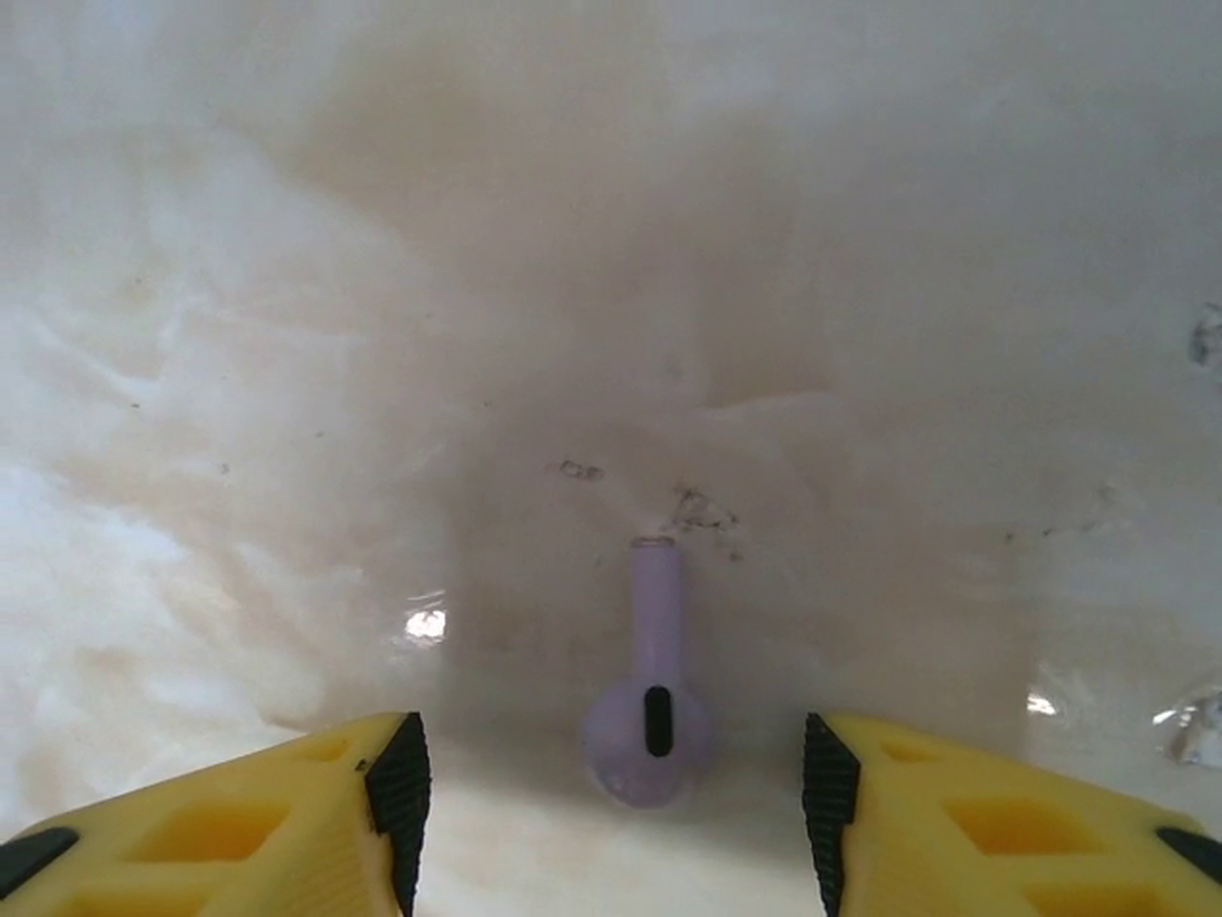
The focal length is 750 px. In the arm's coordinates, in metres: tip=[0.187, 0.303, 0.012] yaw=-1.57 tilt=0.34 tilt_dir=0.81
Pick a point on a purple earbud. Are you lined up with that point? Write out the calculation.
Purple earbud: at (646, 726)
Where the gripper would land: (616, 750)
Offset right in the picture ≈ 0.005 m
Offset up in the picture ≈ 0.009 m
Picture right, in the arm's axes = (cos(yaw), sin(yaw)) = (cos(-1.57), sin(-1.57)) = (0.001, -1.000)
Picture up, in the arm's axes = (-sin(yaw), cos(yaw)) = (1.000, 0.001)
Move = offset right × picture right + offset up × picture up = 0.005 × (0.001, -1.000) + 0.009 × (1.000, 0.001) = (0.009, -0.005) m
New position = tip + move = (0.187, 0.303) + (0.009, -0.005) = (0.196, 0.298) m
Distance to move = √(0.009² + (-0.005)²) = 0.010 m
Lined up (within 0.02 m)? 0.010 < 0.02, so yes
